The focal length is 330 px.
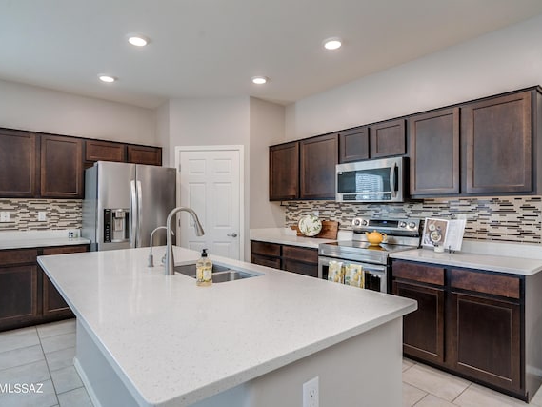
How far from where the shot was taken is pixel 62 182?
3853mm

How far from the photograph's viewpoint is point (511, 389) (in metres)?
2.24

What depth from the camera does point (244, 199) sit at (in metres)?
4.37

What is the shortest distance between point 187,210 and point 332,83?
281cm

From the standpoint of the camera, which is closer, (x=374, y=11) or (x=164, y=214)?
(x=374, y=11)

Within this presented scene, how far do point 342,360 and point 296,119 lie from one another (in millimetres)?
3872

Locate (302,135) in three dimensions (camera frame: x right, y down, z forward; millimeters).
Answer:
(427, -922, 4571)

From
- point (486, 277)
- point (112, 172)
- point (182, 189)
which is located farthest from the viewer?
point (182, 189)

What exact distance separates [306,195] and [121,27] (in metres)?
2.55

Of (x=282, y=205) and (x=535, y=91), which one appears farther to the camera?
(x=282, y=205)

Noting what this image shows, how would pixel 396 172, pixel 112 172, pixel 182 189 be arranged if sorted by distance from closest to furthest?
pixel 396 172
pixel 112 172
pixel 182 189

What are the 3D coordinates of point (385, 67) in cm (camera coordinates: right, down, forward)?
(120, -143, 354)

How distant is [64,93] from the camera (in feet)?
13.7

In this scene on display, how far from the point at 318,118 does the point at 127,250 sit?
2.82 m

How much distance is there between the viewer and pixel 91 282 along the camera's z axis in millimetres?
1746

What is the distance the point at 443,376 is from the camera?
2.55 meters

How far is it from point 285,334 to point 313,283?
2.36 ft

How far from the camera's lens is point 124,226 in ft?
12.4

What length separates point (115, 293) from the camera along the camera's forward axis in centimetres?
156

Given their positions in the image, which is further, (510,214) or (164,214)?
(164,214)

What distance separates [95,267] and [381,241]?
98.0 inches

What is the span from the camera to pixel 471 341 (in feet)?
7.89

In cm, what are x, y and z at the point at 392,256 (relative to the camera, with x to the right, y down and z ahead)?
(102, 44, 281)
